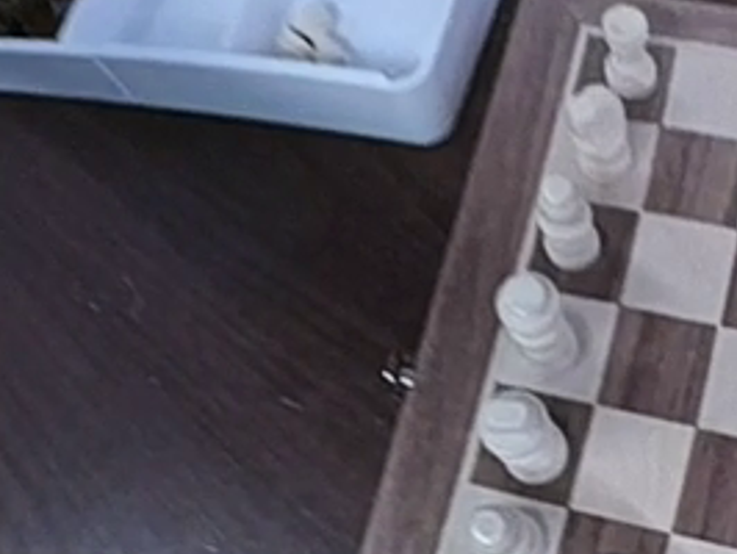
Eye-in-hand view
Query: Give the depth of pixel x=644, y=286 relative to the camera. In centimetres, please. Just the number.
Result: 26.8
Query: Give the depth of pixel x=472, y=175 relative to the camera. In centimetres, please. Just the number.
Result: 29.9
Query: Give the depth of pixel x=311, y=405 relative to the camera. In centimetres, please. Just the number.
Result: 31.3
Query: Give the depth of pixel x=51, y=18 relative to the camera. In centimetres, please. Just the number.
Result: 40.1
